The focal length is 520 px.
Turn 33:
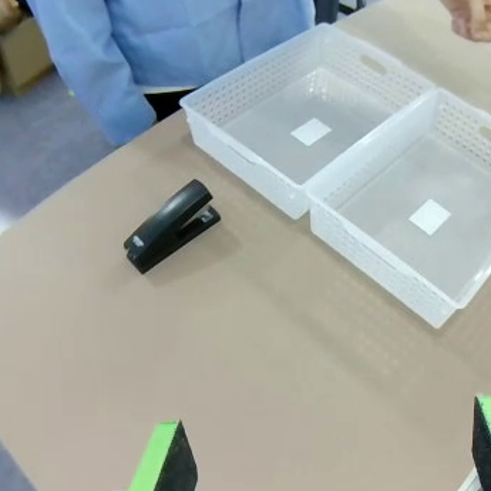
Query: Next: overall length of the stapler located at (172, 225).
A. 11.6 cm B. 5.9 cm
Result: A
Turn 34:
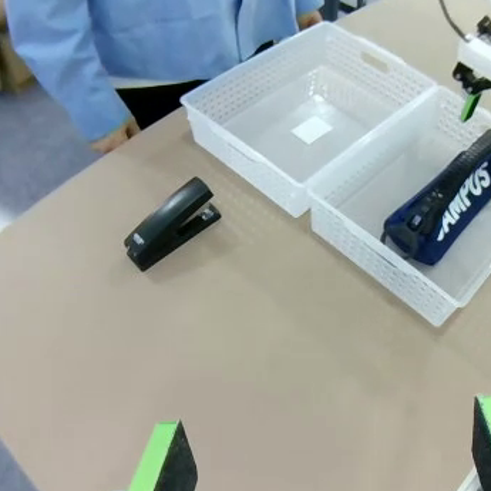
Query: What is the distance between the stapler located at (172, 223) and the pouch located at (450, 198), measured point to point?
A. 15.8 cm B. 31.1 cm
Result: B
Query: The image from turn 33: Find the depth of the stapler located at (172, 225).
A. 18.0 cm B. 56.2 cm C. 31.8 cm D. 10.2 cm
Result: B
